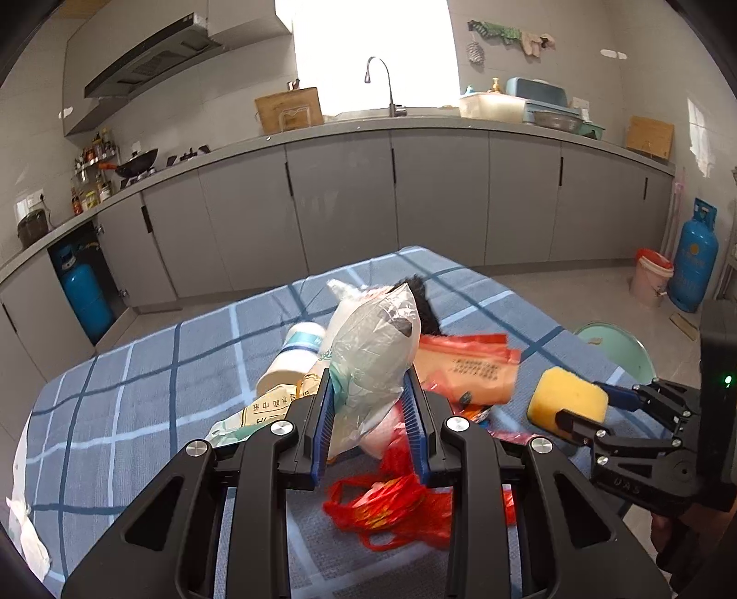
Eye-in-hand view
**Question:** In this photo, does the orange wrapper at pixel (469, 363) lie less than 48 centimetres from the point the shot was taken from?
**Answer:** Yes.

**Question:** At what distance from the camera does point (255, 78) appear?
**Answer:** Roughly 119.1 centimetres.

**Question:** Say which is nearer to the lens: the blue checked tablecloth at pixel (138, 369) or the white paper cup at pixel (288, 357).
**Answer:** The white paper cup.

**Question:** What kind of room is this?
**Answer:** It is a kitchen with grey cabinets along a curved-looking counter.

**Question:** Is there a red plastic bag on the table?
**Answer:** Yes, there is.

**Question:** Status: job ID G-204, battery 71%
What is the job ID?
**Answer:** G-204

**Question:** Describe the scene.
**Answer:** A black gripper holds a clear plastic bag over a table with a blue checked cloth, where wrappers and a red plastic bag are piled up. A second gripper on the right is by a yellow sponge-like block. Behind the table are grey cabinets, a sink tap, a range hood and blue gas cylinders.

